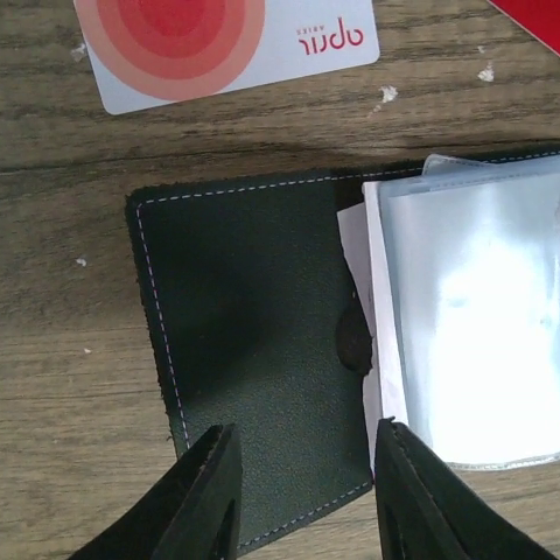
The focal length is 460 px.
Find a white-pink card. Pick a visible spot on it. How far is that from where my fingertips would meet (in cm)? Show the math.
Where the fingertips would meet: at (309, 450), depth ~ 9.5 cm
White-pink card: at (158, 51), depth ~ 13.5 cm
Forward = object depth - fingertip depth = 13.5 - 9.5 = 4.0 cm
Right of the fingertips ~ -4.5 cm
Down from the fingertips ~ -10.4 cm
Distance = sqrt(forward**2 + right**2 + down**2) = sqrt(4.0**2 + (-4.5)**2 + (-10.4)**2) = 12.0 cm
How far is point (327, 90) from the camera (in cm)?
14.2
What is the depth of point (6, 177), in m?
0.14
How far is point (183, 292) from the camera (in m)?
0.15
